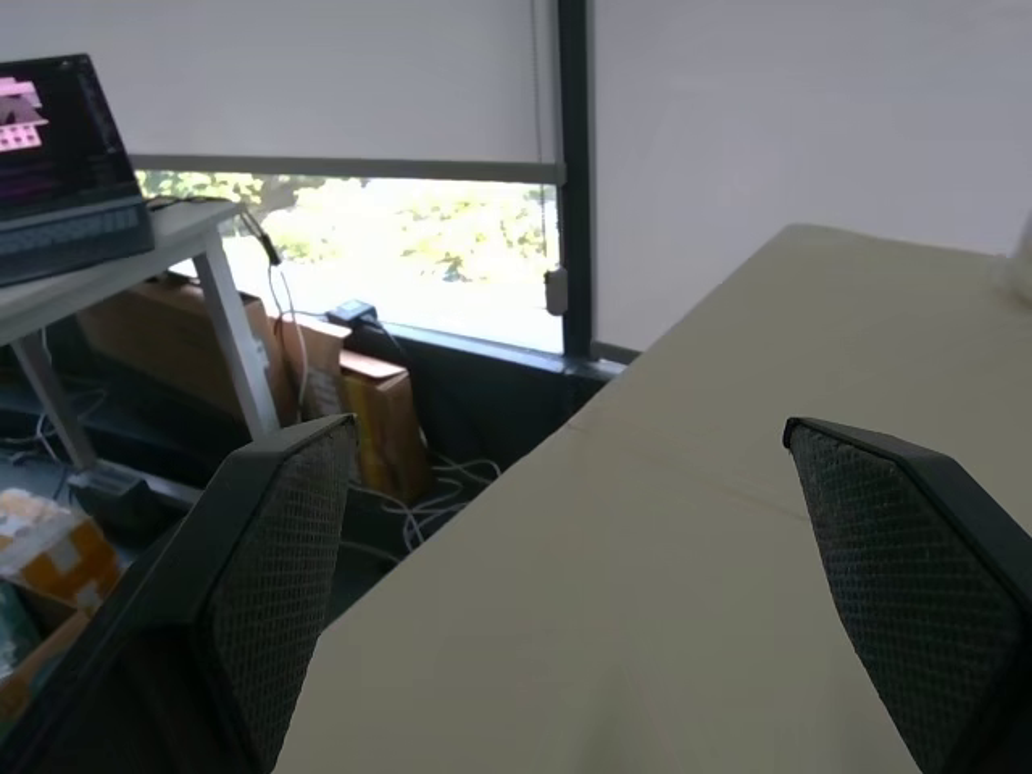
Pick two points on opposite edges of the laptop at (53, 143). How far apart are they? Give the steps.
Real size ≈ 26.6 cm
Endpoints: (36, 59), (78, 268)
Size in pixels = √((78 − 36)² + (268 − 59)²) = 213 px
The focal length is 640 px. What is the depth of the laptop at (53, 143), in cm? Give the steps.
Distance = focal length × real size / size in pixels = 640 × 26.6 / 213 = 79.9 cm
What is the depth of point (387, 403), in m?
1.189
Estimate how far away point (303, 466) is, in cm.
8.0
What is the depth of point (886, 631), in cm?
7.7
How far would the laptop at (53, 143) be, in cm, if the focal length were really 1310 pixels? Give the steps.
Distance = focal length × real size / size in pixels = 1310 × 26.6 / 213 = 163.6 cm
